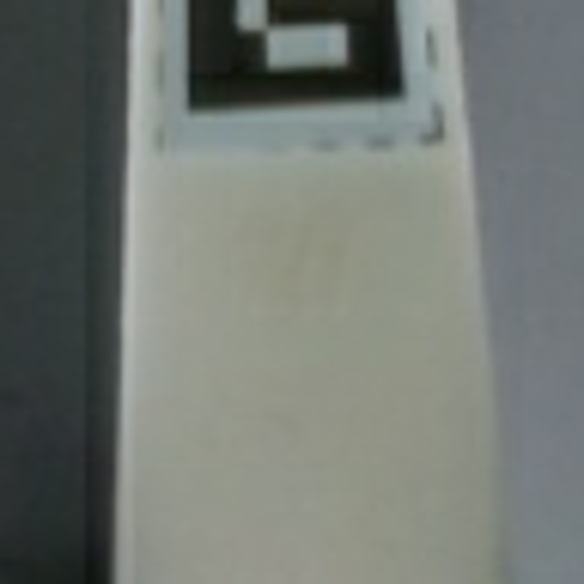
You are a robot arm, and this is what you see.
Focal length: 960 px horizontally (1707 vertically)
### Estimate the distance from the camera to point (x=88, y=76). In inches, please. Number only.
9.1

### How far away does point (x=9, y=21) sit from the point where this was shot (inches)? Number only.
8.7

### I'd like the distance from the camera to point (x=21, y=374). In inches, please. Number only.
11.7

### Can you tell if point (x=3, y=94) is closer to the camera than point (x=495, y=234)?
Yes.

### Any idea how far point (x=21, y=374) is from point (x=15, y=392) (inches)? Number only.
0.3

